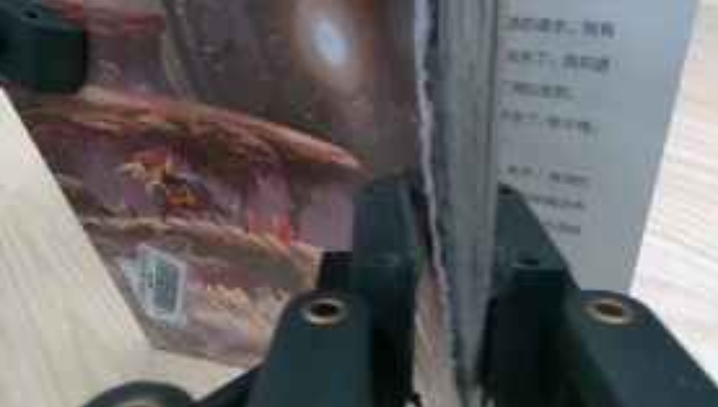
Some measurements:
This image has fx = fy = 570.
From the viewpoint of this photo, the barcode at pixel x=169, y=286 is 21.7 centimeters away.
The distance from the camera to point x=229, y=172 is 16.3 centimeters.
Measured from the camera, point x=312, y=60 is 10.8 centimeters away.
The camera sees point x=94, y=141 at a depth of 17.9 centimeters.
Checking point x=346, y=364 against point x=317, y=182, the farther from the camera turns out to be point x=317, y=182.
